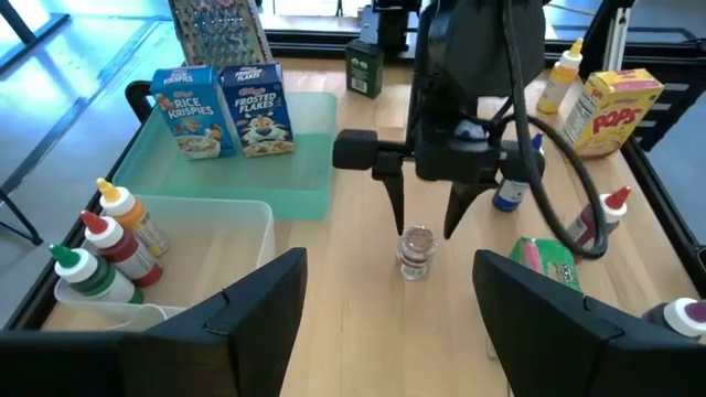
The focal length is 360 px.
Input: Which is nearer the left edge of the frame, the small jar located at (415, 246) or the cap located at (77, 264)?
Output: The cap.
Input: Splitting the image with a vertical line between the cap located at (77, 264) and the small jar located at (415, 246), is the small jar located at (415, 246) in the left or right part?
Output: Right.
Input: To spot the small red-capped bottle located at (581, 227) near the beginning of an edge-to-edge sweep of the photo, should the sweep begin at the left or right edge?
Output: Right.
